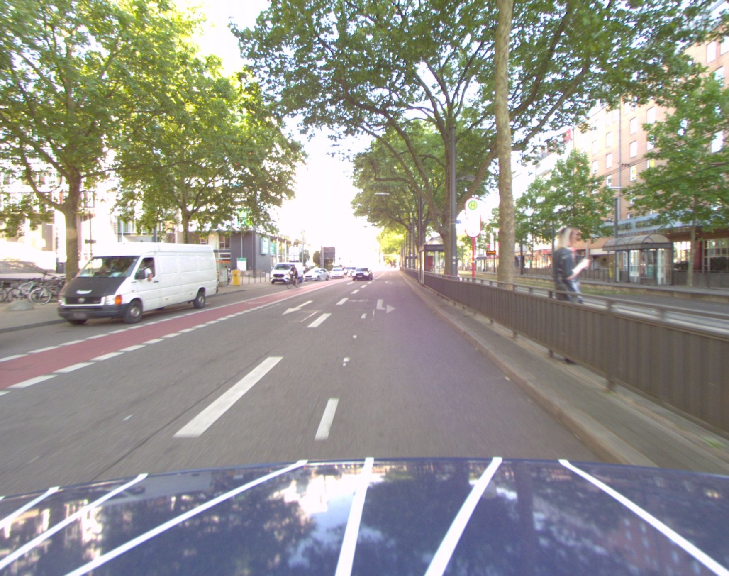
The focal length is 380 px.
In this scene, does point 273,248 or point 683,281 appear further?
point 273,248

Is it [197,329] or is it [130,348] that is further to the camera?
[197,329]

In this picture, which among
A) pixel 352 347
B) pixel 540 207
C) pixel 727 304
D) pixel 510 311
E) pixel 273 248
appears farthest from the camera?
pixel 273 248

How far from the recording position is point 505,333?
7.29 metres

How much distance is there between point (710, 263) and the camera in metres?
33.8

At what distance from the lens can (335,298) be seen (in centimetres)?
1890

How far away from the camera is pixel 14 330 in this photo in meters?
10.4

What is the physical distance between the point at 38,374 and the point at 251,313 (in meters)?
7.65

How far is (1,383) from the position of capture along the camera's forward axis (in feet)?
19.5

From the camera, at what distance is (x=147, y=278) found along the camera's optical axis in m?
11.4

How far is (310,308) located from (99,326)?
690 cm

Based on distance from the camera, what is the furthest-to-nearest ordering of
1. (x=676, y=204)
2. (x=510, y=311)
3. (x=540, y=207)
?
(x=540, y=207), (x=676, y=204), (x=510, y=311)

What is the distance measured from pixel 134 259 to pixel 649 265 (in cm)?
2622

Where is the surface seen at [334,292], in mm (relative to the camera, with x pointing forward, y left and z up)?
(23078, 1831, -261)

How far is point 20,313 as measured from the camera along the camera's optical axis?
44.6 ft

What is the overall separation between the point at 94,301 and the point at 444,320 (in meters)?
9.43

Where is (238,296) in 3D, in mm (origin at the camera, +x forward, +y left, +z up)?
(22311, 7367, -452)

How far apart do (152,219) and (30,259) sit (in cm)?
3188

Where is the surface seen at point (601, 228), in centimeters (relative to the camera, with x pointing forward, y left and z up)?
(3183, -2033, 509)

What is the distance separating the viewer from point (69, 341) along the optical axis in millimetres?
9309

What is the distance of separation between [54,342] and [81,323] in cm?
132

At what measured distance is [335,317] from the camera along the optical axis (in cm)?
1229
